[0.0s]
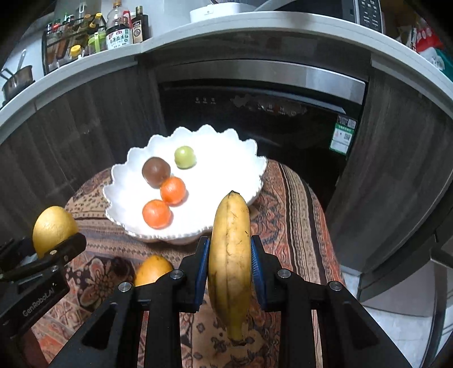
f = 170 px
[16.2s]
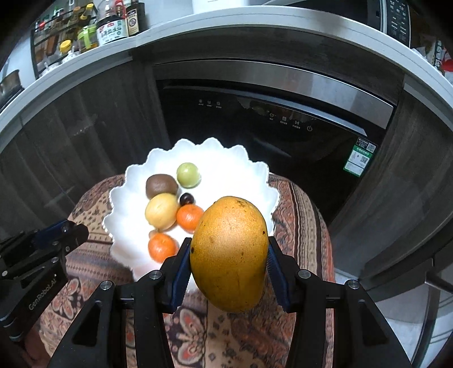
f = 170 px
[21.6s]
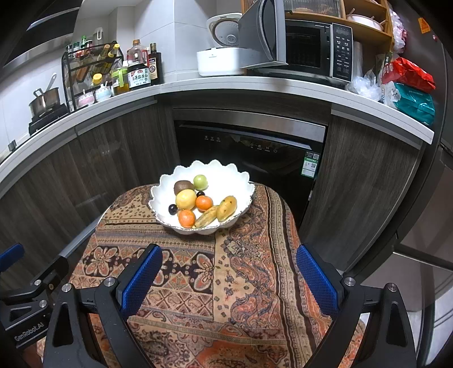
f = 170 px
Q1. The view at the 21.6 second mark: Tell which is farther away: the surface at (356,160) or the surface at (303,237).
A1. the surface at (303,237)

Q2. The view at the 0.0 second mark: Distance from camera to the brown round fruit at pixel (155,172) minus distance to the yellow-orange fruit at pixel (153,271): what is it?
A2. 122mm

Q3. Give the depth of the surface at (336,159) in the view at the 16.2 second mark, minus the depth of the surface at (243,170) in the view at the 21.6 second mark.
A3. -343mm

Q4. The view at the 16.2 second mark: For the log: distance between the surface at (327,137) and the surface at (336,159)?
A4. 52mm

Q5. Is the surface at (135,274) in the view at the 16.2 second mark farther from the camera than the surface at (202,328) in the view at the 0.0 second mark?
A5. yep

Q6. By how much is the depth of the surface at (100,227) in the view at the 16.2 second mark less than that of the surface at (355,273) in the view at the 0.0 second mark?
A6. 261mm

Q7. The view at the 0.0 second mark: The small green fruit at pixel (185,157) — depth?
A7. 350mm

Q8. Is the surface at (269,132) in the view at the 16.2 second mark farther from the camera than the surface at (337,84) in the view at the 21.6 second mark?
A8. nope

